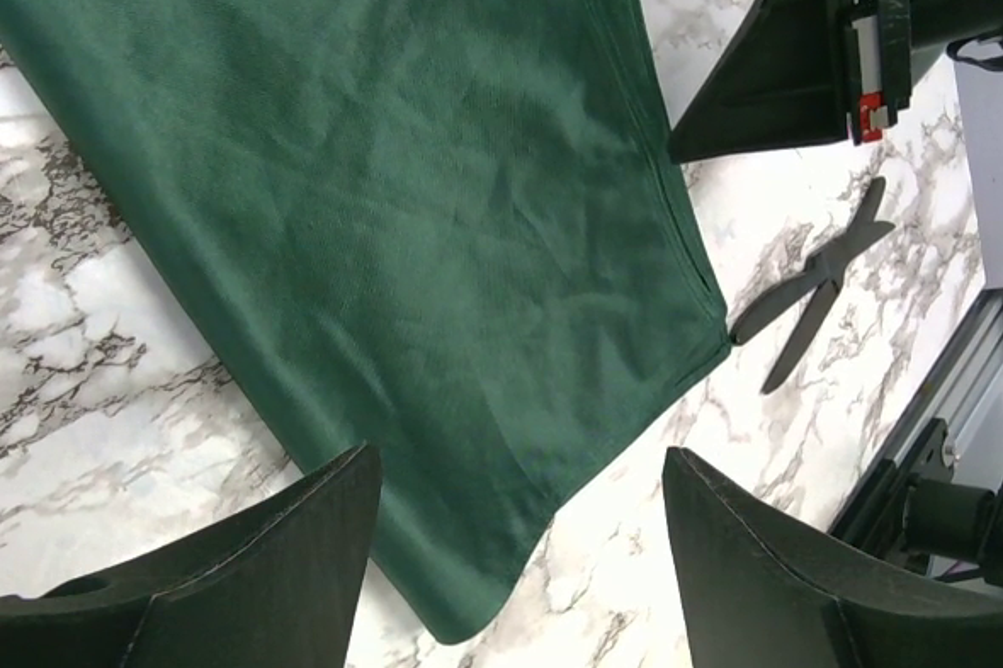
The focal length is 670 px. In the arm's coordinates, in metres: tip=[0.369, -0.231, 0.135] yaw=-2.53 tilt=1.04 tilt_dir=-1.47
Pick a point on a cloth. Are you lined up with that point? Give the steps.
Cloth: pixel (395, 179)
Going straight down, the gripper lands at: (325, 426)
Error right in the image ≈ 0.026 m
Error up in the image ≈ 0.091 m
Image right, in the arm's axes = (cos(yaw), sin(yaw)) = (cos(-2.53), sin(-2.53)) = (-0.819, -0.574)
Image up, in the arm's axes = (-sin(yaw), cos(yaw)) = (0.574, -0.819)
Move = error right · image right + error up · image up = 0.026 · (-0.819, -0.574) + 0.091 · (0.574, -0.819) = (0.031, -0.089) m
Goal = tip + move = (0.369, -0.231) + (0.031, -0.089) = (0.400, -0.320) m
Distance to move = √(0.031² + (-0.089)²) = 0.094 m
Lined up (within 0.02 m)? 0.094 ≥ 0.02, so no
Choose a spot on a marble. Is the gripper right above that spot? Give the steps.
Marble: pixel (133, 442)
Going straight down, the gripper lands at: (325, 426)
Error right in the image ≈ -0.059 m
Error up in the image ≈ -0.001 m
Image right, in the arm's axes = (cos(yaw), sin(yaw)) = (cos(-2.53), sin(-2.53)) = (-0.819, -0.574)
Image up, in the arm's axes = (-sin(yaw), cos(yaw)) = (0.574, -0.819)
Move = error right · image right + error up · image up = -0.059 · (-0.819, -0.574) + (-0.001) · (0.574, -0.819) = (0.048, 0.035) m
Goal = tip + move = (0.369, -0.231) + (0.048, 0.035) = (0.417, -0.196) m
Distance to move = √(0.048² + 0.035²) = 0.059 m
Lined up (within 0.02 m)? 0.059 ≥ 0.02, so no
